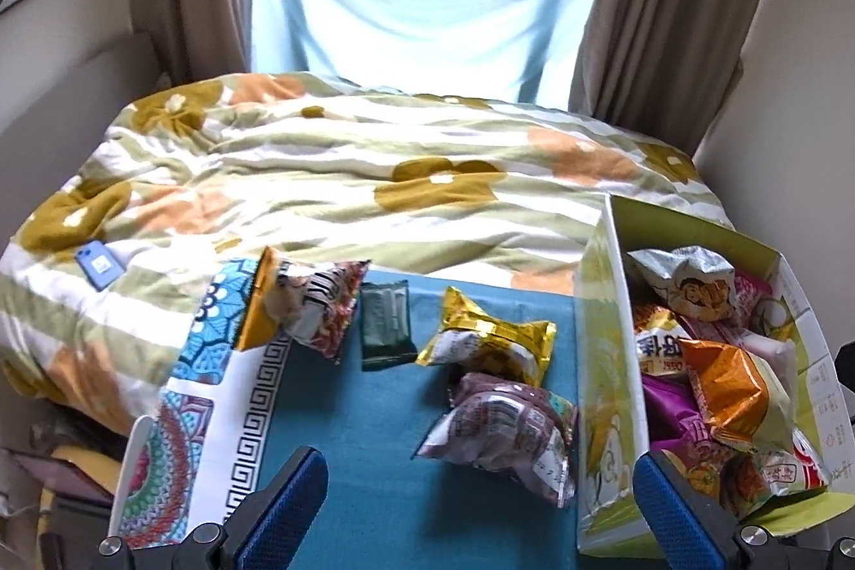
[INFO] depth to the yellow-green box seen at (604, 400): 28.0 cm
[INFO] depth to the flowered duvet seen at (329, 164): 78.1 cm
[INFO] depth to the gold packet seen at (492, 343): 32.8 cm
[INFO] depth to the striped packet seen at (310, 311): 30.3 cm
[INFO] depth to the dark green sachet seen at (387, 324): 36.9 cm
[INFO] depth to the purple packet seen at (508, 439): 27.6 cm
